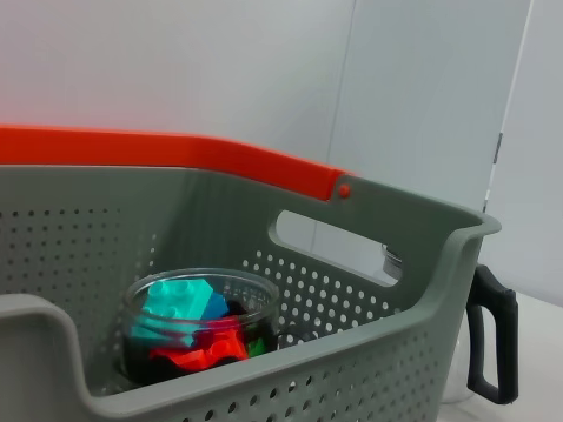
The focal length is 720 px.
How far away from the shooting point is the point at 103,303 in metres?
0.510

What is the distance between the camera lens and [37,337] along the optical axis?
18.5 centimetres

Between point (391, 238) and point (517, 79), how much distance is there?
57.3cm

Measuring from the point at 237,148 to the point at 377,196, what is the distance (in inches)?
4.92

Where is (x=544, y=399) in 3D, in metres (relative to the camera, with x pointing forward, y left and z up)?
(0.638, -0.235, -0.168)

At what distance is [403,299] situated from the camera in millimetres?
445

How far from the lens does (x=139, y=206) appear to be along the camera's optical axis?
510 mm

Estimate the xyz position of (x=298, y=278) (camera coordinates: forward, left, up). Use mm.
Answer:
(502, -12, -47)

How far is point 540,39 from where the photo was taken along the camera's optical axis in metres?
0.912

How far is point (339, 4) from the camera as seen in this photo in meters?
0.639

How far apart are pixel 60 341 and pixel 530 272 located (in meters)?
0.864

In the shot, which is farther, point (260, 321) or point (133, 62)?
point (133, 62)

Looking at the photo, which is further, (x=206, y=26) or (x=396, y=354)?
(x=206, y=26)

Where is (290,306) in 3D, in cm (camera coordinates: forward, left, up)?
(50.5, -0.6, -6.7)

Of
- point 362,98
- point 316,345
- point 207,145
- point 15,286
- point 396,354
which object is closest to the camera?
point 316,345

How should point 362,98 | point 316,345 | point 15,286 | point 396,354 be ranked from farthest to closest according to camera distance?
point 362,98
point 15,286
point 396,354
point 316,345

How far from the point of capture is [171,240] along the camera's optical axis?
20.95 inches

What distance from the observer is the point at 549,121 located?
0.918 metres

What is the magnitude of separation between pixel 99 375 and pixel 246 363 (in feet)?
0.993

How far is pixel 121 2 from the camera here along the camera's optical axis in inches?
18.94

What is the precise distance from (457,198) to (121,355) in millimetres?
650

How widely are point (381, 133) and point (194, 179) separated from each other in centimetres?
27.7

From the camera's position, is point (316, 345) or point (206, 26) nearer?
point (316, 345)
